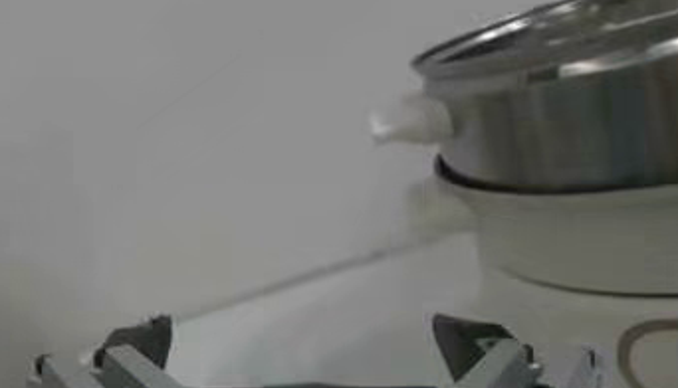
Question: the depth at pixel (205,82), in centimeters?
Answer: 69.9 cm

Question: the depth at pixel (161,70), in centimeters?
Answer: 69.2 cm

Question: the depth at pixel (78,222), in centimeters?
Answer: 72.5 cm

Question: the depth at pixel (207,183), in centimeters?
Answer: 72.7 cm

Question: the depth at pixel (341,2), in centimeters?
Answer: 69.1 cm

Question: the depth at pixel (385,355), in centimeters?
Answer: 54.5 cm

